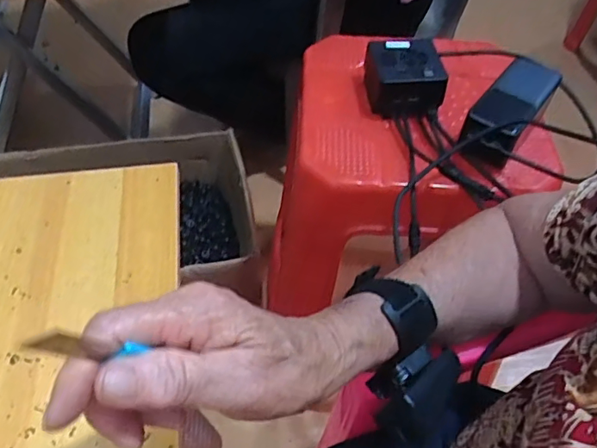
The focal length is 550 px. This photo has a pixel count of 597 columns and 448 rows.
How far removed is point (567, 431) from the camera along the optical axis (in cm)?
27.7

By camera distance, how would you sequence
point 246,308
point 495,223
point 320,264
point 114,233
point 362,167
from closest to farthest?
point 246,308 → point 495,223 → point 114,233 → point 362,167 → point 320,264

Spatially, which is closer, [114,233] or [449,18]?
[114,233]

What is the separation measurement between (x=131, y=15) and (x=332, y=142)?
25.70 inches

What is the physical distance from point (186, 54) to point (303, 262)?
0.455 metres

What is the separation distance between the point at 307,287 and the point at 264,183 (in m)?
0.546

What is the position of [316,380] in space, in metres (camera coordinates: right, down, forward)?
(0.009, 0.076, 0.266)

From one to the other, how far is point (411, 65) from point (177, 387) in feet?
1.484

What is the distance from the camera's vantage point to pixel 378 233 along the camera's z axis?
23.16 inches

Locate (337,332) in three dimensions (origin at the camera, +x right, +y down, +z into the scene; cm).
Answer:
(2.1, 5.9, 29.5)

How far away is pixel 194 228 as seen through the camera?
3.126 feet

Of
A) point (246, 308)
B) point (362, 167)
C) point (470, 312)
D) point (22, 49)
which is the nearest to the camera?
point (246, 308)

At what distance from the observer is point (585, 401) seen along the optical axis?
0.922 feet

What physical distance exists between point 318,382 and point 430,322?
99 millimetres

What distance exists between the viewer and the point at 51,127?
1233 mm

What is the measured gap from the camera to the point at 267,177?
3.874ft

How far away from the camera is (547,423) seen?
11.76 inches

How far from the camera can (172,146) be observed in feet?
3.198

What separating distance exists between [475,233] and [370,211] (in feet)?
0.615

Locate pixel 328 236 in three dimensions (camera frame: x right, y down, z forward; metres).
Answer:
(0.033, 0.014, 0.591)

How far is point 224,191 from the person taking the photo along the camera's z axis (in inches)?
41.84

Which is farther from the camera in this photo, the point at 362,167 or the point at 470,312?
the point at 362,167

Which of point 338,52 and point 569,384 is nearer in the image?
point 569,384
